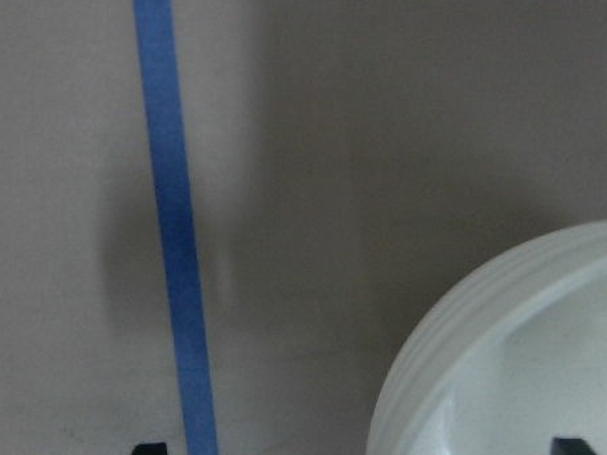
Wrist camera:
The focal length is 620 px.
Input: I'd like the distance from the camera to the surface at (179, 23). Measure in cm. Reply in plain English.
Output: Maybe 16.7 cm.
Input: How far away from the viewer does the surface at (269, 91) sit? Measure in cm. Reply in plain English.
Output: Its depth is about 17.4 cm.
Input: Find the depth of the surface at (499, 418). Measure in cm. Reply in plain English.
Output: I'd say 20.8 cm.
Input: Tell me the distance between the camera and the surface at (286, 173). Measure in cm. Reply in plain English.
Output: Its depth is about 18.1 cm.
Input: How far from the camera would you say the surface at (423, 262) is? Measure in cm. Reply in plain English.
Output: Somewhere near 19.2 cm.
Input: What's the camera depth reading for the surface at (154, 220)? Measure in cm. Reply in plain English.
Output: Somewhere near 18.0 cm.
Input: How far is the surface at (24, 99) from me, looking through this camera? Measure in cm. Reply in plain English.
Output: Roughly 16.8 cm.
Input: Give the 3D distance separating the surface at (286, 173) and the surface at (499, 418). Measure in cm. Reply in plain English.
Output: About 11.0 cm.
